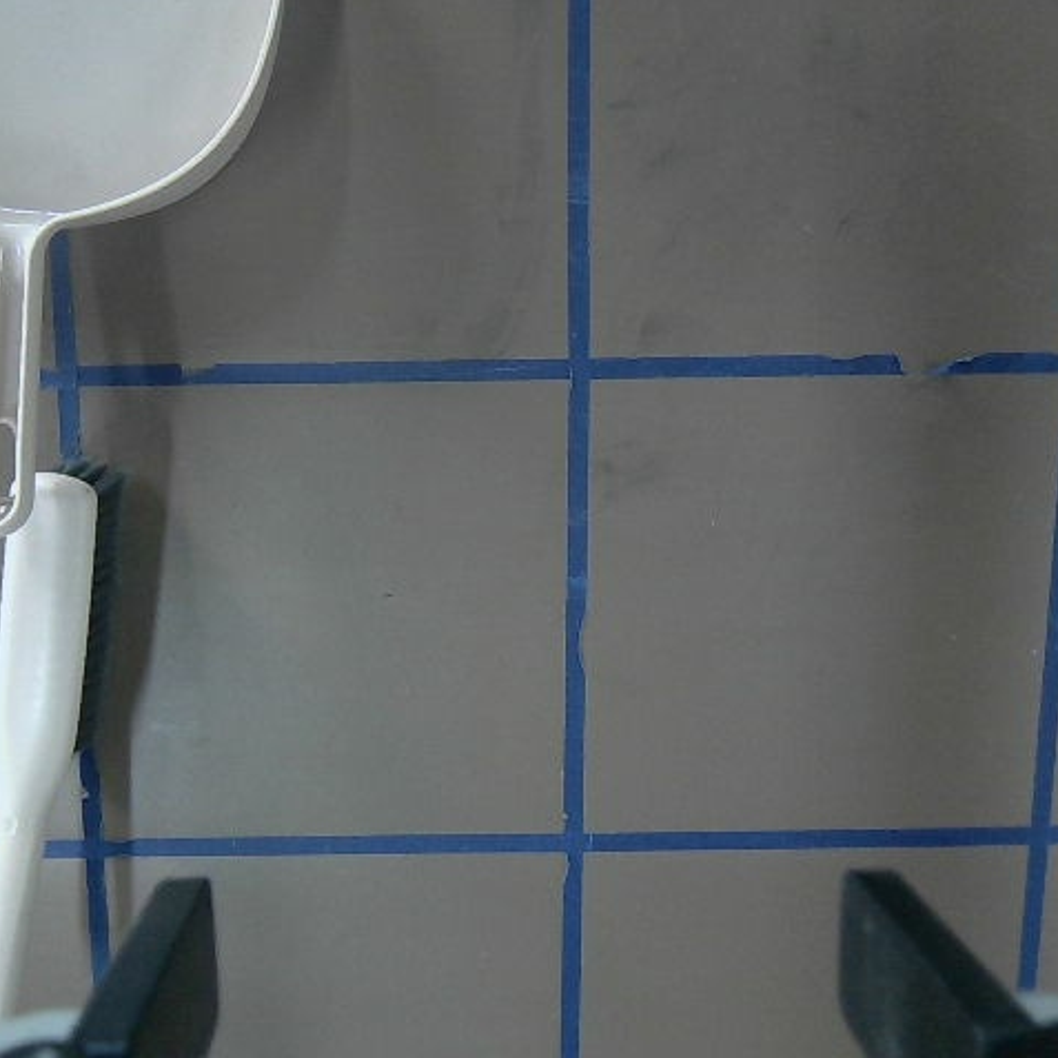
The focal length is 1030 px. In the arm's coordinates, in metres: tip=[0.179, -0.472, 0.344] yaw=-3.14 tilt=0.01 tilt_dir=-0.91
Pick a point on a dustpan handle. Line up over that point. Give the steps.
Dustpan handle: at (1, 316)
Spot straight below the gripper: (479, 587)
Error right in the image: about -0.195 m
Error up in the image: about 0.125 m
Image right, in the arm's axes = (cos(yaw), sin(yaw)) = (cos(-3.14), sin(-3.14)) = (-1.000, -0.002)
Image up, in the arm's axes = (-sin(yaw), cos(yaw)) = (0.002, -1.000)
Move = error right * image right + error up * image up = -0.195 * (-1.000, -0.002) + 0.125 * (0.002, -1.000) = (0.195, -0.125) m
Target = tip + move = (0.179, -0.472) + (0.195, -0.125) = (0.374, -0.597) m
Distance to move = sqrt(0.195^2 + (-0.125)^2) = 0.232 m
Lined up before moving (within 0.02 m)? 0.232 >= 0.02, so no
